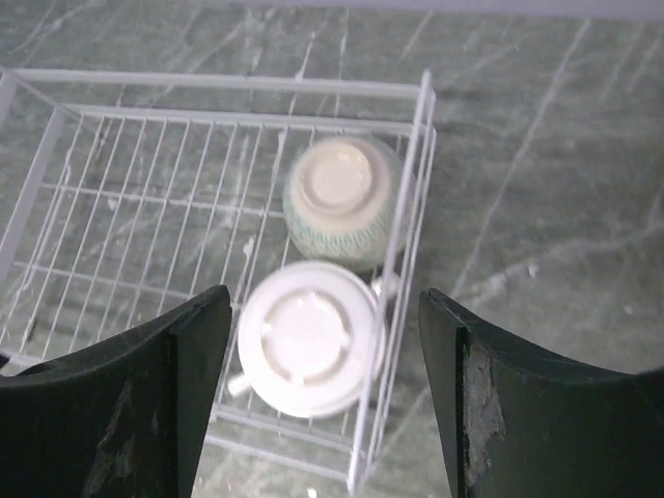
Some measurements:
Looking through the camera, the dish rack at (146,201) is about 446 mm away.
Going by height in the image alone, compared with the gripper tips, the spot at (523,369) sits lower.
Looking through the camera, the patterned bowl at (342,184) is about 284 mm away.
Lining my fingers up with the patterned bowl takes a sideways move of 5 mm right.
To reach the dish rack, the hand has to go left.
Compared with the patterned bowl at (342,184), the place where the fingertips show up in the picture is lower.
